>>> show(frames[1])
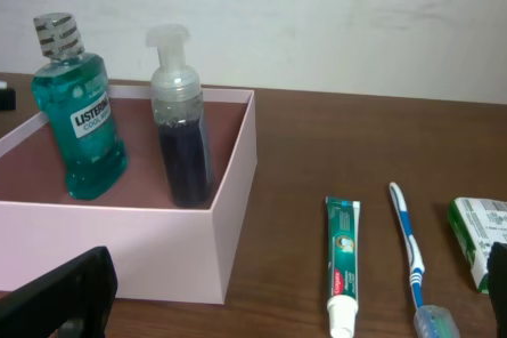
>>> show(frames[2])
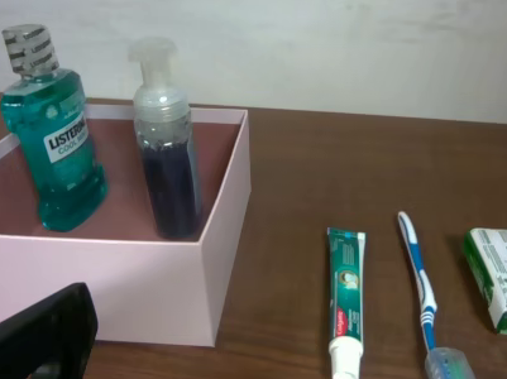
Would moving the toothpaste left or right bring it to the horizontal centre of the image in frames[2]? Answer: left
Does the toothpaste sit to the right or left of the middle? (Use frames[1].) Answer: right
